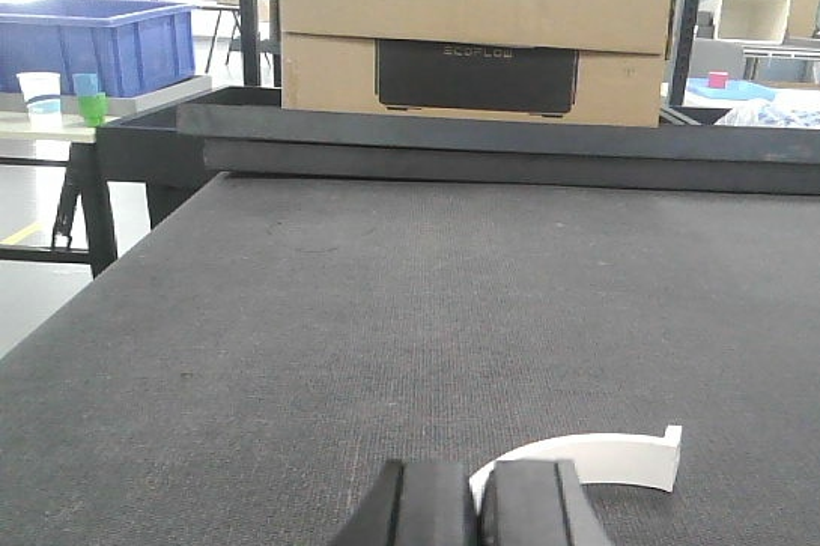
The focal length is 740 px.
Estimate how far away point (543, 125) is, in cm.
87.9
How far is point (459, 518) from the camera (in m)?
0.090
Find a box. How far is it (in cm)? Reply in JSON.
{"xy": [474, 6], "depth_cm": 85.5}
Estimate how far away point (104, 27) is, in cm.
134.1
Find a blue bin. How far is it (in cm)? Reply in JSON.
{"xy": [98, 42], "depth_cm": 134.6}
